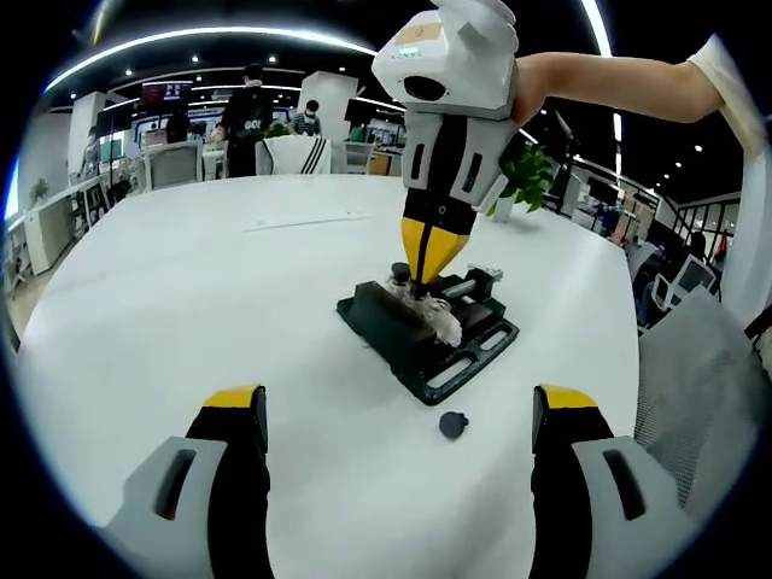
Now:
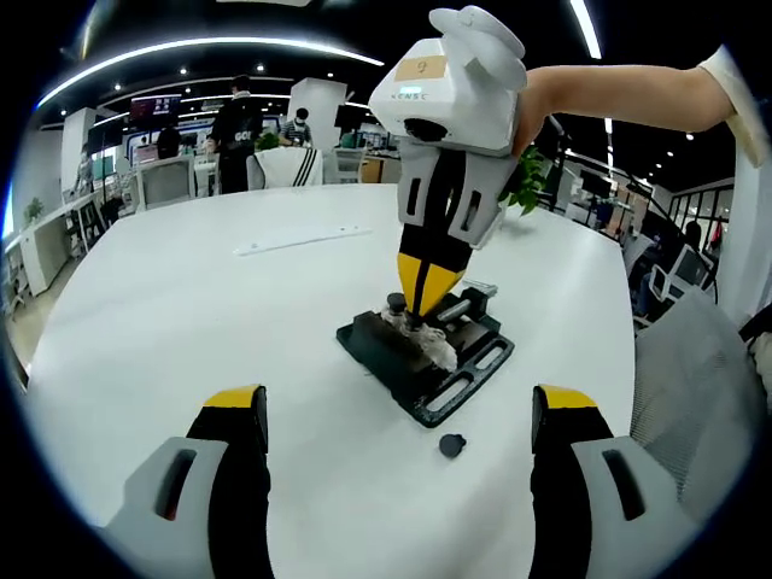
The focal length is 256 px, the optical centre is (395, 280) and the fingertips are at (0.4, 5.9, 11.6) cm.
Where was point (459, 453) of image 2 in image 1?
[461, 433]
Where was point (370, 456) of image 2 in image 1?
[366, 432]
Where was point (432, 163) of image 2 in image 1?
[435, 129]
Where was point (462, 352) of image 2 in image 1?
[466, 329]
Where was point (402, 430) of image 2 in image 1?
[402, 406]
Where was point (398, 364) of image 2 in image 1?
[399, 335]
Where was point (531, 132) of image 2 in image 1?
[531, 109]
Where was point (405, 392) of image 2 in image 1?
[406, 366]
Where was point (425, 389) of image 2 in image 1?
[426, 364]
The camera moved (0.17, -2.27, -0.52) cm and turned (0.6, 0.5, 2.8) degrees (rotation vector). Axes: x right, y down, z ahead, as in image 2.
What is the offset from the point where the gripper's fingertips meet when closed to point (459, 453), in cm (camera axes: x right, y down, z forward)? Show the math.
Same point in image 1: (461, 433)
Lens distortion: too large to triangulate
Depth ≈ 15.4 cm
Right of the camera ≈ 4.8 cm
Down from the camera ≈ 12.8 cm
From the fingertips = (right, down, depth) - fingertips = (4.8, 12.8, 15.4) - (0.4, 5.9, 11.6) = (4.4, 6.9, 3.8) cm
Between the fingers? no
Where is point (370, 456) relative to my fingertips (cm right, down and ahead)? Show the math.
Same point in image 1: (366, 432)
Lens distortion: too large to triangulate
Depth ≈ 14.7 cm
Right of the camera ≈ -1.7 cm
Down from the camera ≈ 12.3 cm
From the fingertips = (right, down, depth) - fingertips = (-1.7, 12.3, 14.7) - (0.4, 5.9, 11.6) = (-2.1, 6.4, 3.1) cm
Between the fingers? no
